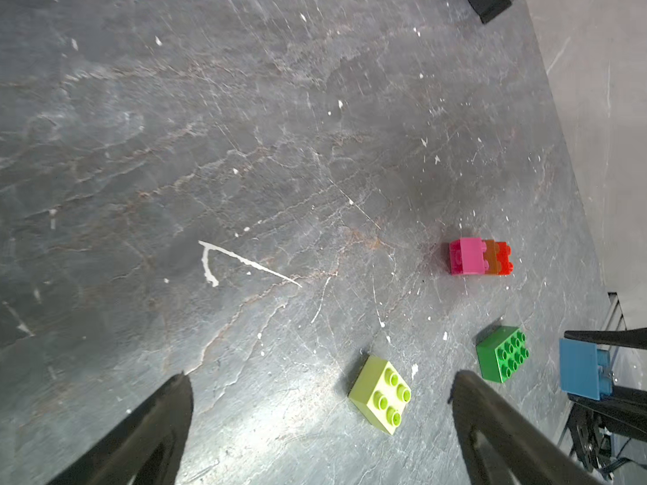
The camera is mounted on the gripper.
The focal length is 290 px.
distance from camera to the spot at pixel x=541, y=369: 39.0 cm
3D dist the spot at pixel x=335, y=343 to the spot at pixel x=437, y=123: 25.2 cm
the spot at pixel x=508, y=225 rearward offset from the spot at pixel x=437, y=123: 7.0 cm
farther of the spot at pixel x=317, y=179 and the spot at pixel x=528, y=176: The spot at pixel x=528, y=176
the spot at pixel x=335, y=343 depth value: 20.7 cm
the spot at pixel x=572, y=259 camera distance: 52.5 cm
Euclidean the spot at pixel x=572, y=259–the spot at pixel x=508, y=225: 24.3 cm
